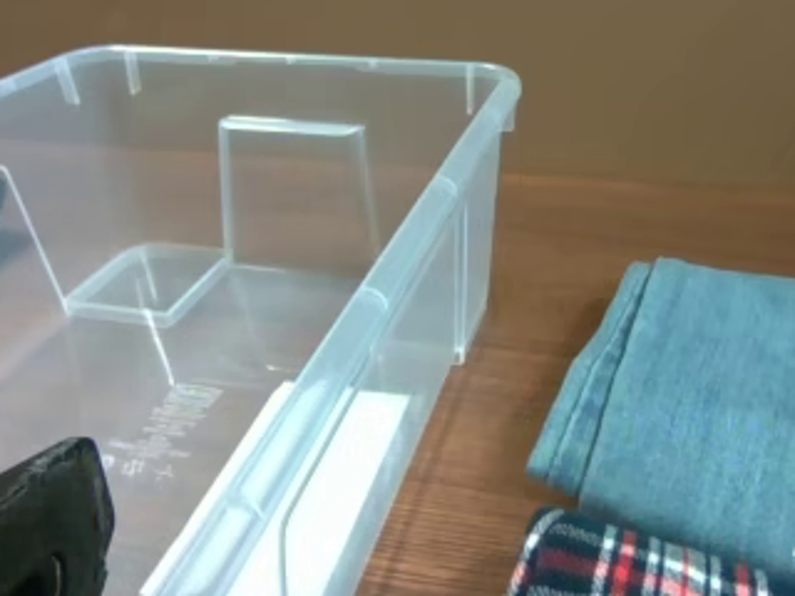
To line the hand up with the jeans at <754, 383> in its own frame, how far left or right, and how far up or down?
Right 99 millimeters / down 146 millimeters.
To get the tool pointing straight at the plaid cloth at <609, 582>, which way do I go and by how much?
Right 28 millimeters / down 141 millimeters.
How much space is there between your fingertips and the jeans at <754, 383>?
About 270 millimeters.
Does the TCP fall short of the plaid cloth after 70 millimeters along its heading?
Yes.
